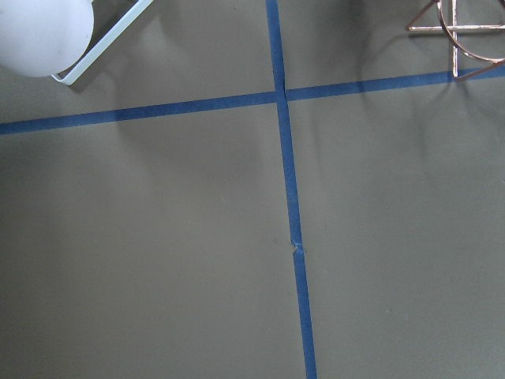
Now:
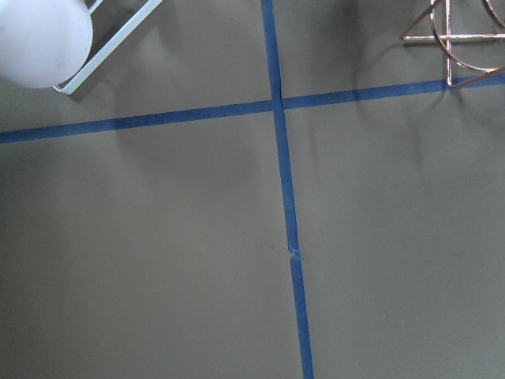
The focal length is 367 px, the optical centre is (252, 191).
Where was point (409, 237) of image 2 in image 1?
[414, 230]
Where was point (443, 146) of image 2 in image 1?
[449, 139]
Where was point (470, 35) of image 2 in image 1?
[477, 26]
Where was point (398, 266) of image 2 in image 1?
[402, 260]
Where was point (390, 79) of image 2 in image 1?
[396, 70]
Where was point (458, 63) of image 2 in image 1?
[465, 53]
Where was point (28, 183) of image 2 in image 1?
[27, 175]
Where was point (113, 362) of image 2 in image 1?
[114, 356]
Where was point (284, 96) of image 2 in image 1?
[287, 88]
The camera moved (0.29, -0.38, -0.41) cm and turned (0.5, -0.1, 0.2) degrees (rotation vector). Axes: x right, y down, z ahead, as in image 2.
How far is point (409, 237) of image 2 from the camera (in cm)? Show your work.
In image 1: (414, 230)
Lens distortion: small
Without the rotation = (414, 230) rotated by (-0.5, 0.1, -0.2) degrees = (415, 233)
Disparity in x = 415 - 409 = 6 px, too small to triangulate
Estimated depth ~ 33.3 cm
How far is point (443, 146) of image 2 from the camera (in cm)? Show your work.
In image 1: (449, 139)
Lens distortion: small
Without the rotation = (449, 139) rotated by (-0.5, 0.1, -0.2) degrees = (449, 142)
Disparity in x = 449 - 443 = 6 px, too small to triangulate
Estimated depth ~ 32.7 cm
